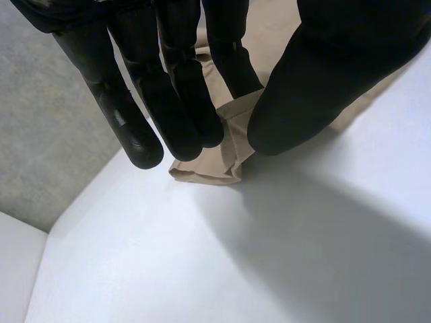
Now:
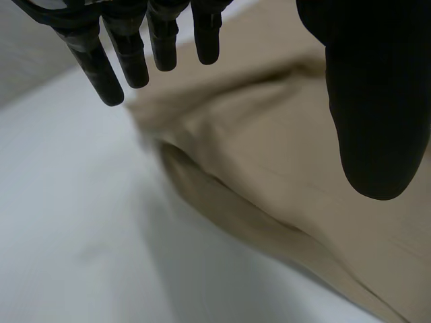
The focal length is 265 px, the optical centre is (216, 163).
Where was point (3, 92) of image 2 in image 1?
[83, 176]
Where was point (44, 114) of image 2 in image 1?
[116, 192]
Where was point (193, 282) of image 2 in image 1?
out of view
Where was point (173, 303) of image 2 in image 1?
out of view
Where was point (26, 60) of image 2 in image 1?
[94, 142]
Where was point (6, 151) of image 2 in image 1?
[90, 239]
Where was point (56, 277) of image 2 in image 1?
out of view
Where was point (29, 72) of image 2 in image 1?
[99, 151]
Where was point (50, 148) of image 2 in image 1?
[125, 231]
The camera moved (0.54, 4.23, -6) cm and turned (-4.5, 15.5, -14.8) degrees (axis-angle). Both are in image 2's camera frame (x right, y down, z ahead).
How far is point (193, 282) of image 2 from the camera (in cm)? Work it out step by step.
Match in image 1: out of view, so can't triangulate
Depth ≈ 18.0 cm
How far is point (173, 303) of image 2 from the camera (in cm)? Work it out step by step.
Match in image 1: out of view, so can't triangulate
Depth ≈ 17.5 cm
